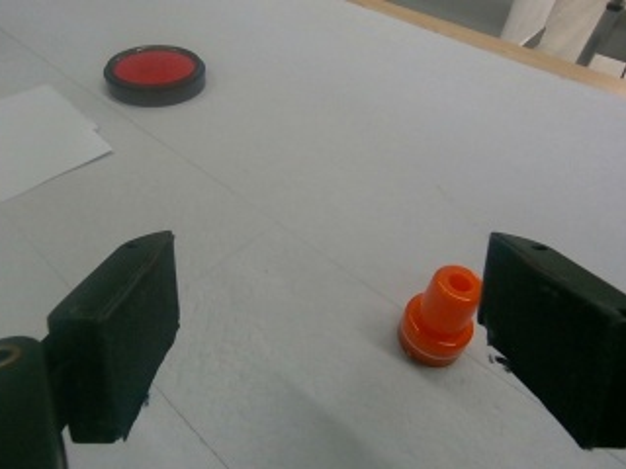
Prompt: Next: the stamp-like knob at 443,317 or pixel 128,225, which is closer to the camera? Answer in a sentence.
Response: Of the two, the stamp-like knob at 443,317 and pixel 128,225, the one nearest the camera is the stamp-like knob at 443,317.

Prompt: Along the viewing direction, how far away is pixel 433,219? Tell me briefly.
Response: The scene depth at pixel 433,219 is 227mm.

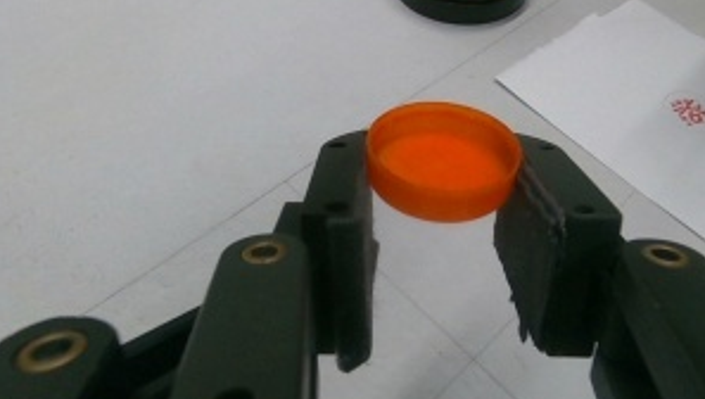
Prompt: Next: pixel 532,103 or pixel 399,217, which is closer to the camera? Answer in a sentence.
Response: Of the two, pixel 532,103 and pixel 399,217, the one nearest the camera is pixel 399,217.

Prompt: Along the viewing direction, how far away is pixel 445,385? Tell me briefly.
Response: The scene depth at pixel 445,385 is 145mm.

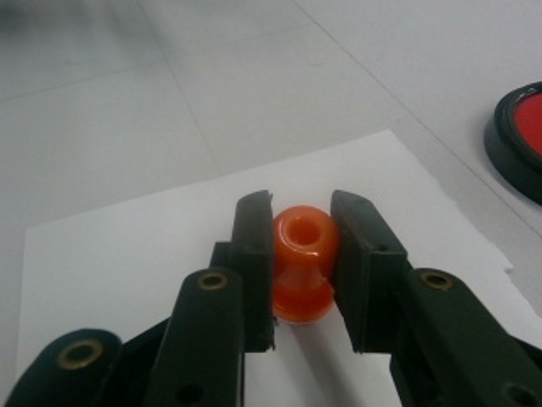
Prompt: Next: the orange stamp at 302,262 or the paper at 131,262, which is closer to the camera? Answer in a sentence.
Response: Of the two, the orange stamp at 302,262 and the paper at 131,262, the one nearest the camera is the orange stamp.

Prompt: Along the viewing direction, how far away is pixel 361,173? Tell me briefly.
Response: The scene depth at pixel 361,173 is 148mm.

